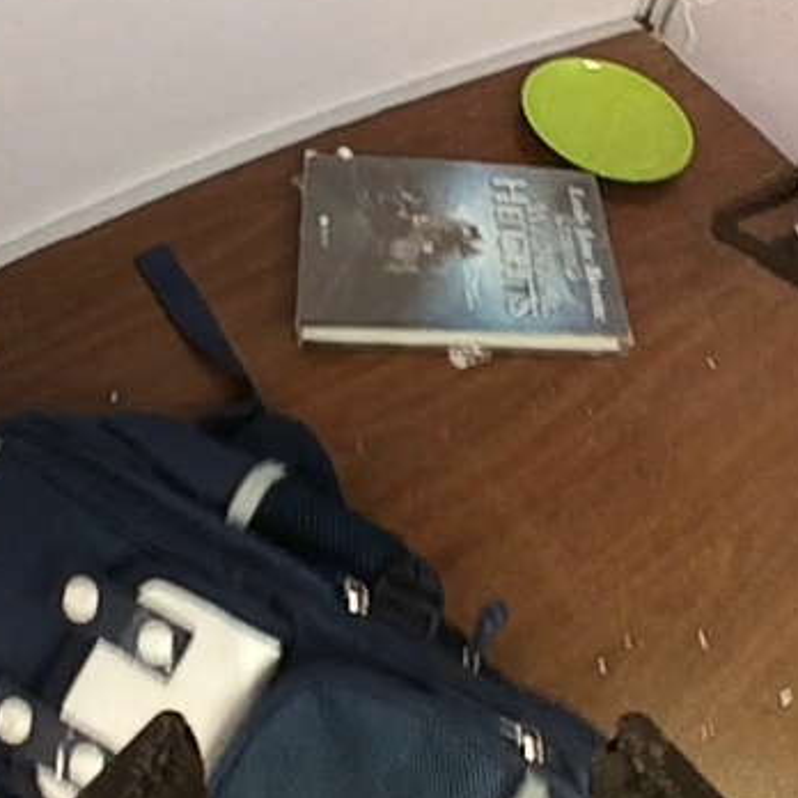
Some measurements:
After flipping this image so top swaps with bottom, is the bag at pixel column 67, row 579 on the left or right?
left
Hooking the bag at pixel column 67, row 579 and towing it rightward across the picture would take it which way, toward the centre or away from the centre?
toward the centre
